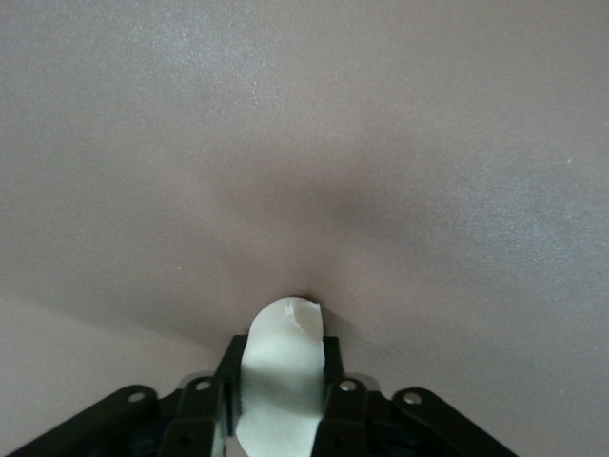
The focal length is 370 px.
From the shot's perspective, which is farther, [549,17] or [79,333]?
[79,333]

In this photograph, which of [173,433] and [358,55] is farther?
[358,55]

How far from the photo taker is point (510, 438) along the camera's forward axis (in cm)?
17.5

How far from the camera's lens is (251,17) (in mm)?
130

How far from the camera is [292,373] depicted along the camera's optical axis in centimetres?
12.9

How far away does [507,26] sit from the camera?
0.127 meters

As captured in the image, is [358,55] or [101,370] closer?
[358,55]

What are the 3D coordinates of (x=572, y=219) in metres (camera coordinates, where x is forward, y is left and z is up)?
(0.145, -0.105, 0.005)

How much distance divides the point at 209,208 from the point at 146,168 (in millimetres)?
29

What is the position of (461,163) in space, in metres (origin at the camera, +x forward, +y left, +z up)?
(0.141, -0.059, 0.027)

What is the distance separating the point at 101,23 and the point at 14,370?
163 millimetres

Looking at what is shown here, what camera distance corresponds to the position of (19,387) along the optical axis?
179 millimetres

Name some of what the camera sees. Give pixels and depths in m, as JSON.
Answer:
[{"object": "bun", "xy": [282, 376], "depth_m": 0.129}]

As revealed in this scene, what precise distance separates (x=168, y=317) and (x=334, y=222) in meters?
0.086

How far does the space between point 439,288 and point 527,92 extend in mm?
81

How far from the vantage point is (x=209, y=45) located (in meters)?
0.133

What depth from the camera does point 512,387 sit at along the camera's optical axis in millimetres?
168

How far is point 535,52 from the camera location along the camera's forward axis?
0.424ft
